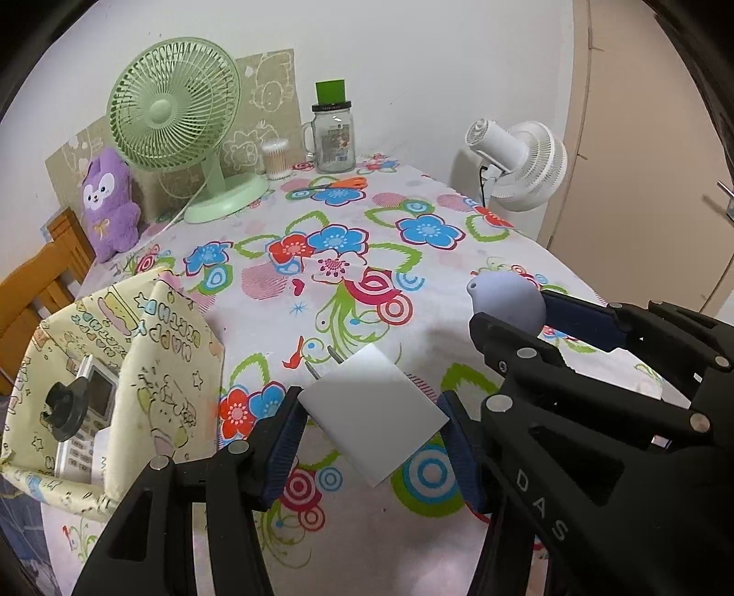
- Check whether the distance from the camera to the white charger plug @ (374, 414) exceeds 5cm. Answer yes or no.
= Yes.
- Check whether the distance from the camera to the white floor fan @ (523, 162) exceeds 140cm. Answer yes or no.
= No.
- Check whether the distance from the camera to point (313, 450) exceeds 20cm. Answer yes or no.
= No.
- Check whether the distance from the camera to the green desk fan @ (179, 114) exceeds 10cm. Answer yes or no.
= Yes.
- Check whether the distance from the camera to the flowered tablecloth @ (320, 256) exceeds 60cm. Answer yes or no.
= No.
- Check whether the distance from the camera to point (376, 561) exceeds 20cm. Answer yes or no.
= No.
